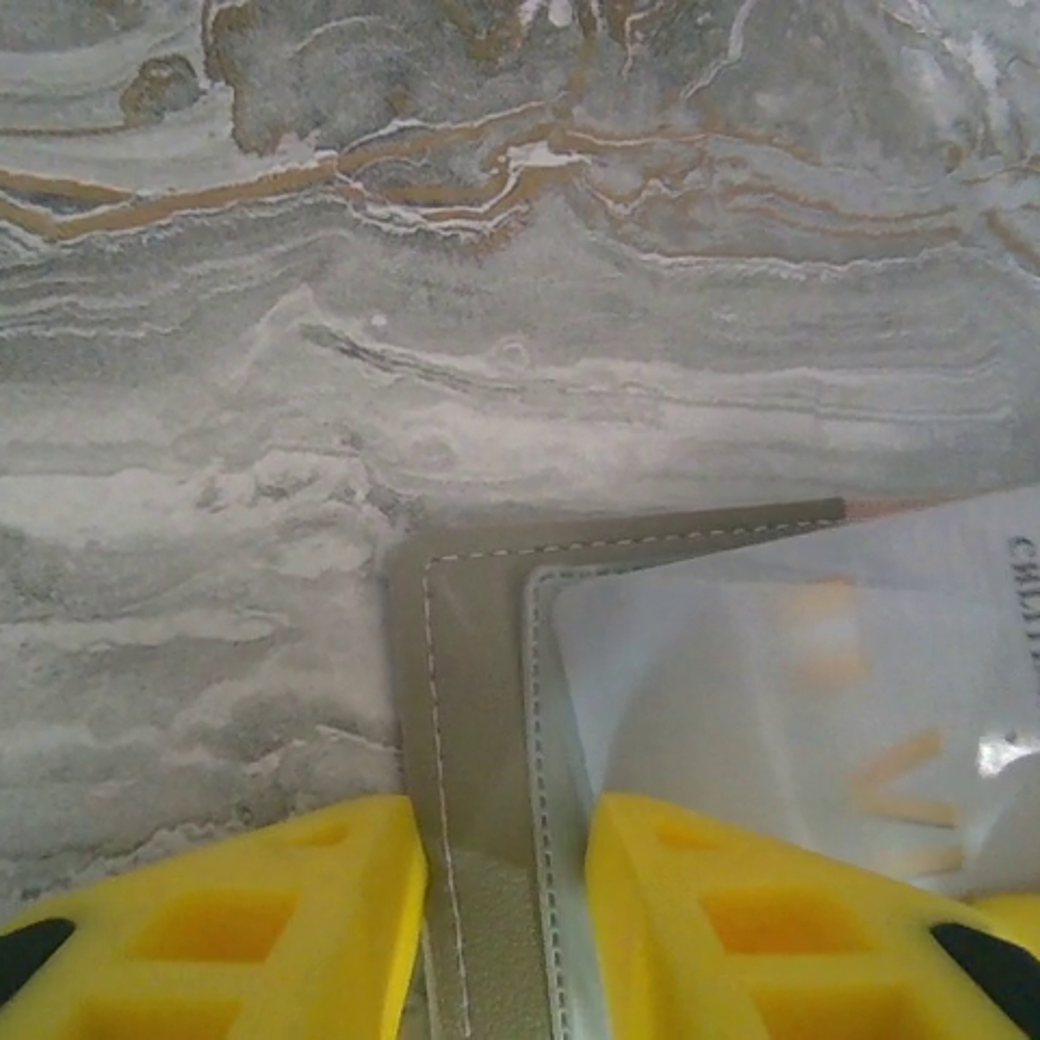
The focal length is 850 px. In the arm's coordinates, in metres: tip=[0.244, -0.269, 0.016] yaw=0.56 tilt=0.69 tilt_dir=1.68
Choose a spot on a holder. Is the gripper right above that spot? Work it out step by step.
Holder: pixel (473, 716)
Going straight down, the gripper lands at: (490, 836)
Error right in the image ≈ -0.002 m
Error up in the image ≈ 0.013 m
Image right, in the arm's axes = (cos(yaw), sin(yaw)) = (cos(0.56), sin(0.56)) = (0.847, 0.531)
Image up, in the arm's axes = (-sin(yaw), cos(yaw)) = (-0.531, 0.847)
Move = error right · image right + error up · image up = -0.002 · (0.847, 0.531) + 0.013 · (-0.531, 0.847) = (-0.009, 0.010) m
New position = tip + move = (0.244, -0.269) + (-0.009, 0.010) = (0.235, -0.259) m
Length of the move = √((-0.009)² + 0.010²) = 0.013 m
Lined up (within 0.02 m)? 0.013 < 0.02, so yes
